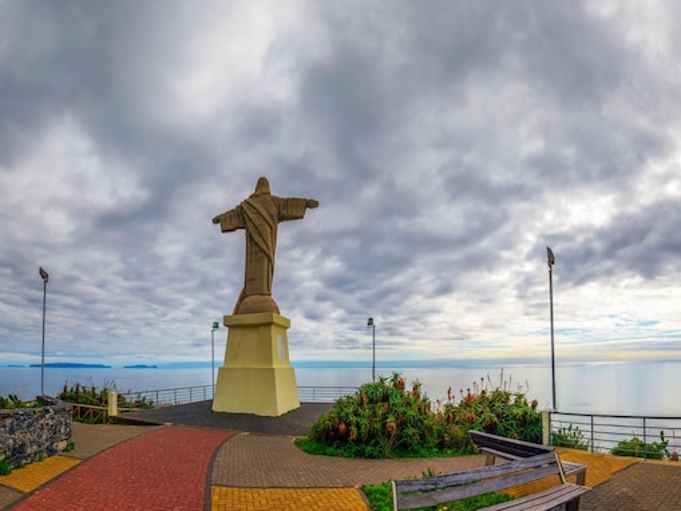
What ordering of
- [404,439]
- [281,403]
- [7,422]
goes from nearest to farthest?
[7,422], [404,439], [281,403]

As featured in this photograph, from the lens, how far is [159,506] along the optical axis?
654cm

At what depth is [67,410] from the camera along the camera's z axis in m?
10.5

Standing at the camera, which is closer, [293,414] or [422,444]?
[422,444]

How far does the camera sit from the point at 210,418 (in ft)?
51.9

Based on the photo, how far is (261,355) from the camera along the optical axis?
17.3m

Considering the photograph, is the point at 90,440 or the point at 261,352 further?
the point at 261,352

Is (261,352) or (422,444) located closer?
(422,444)

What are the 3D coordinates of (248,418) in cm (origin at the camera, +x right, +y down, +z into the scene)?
(-291, 514, 1591)

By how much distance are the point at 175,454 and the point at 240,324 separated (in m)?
8.08

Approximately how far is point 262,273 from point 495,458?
1153 cm

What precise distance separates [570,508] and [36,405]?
1032cm

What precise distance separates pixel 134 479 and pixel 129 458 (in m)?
1.66

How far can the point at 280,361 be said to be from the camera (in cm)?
1770

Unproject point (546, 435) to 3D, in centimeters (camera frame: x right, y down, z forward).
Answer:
(423, 370, 1031)

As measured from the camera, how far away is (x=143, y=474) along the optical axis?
8.12m

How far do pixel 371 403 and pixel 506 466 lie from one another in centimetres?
595

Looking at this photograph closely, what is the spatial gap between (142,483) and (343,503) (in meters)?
3.11

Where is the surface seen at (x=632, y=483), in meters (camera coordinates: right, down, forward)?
(4.42, 3.46, 7.61)

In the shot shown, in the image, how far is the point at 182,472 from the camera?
27.1 ft

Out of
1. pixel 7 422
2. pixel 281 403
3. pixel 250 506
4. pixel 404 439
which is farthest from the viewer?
pixel 281 403

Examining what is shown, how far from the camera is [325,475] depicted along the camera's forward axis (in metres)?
8.31

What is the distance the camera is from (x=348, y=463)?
9278 millimetres
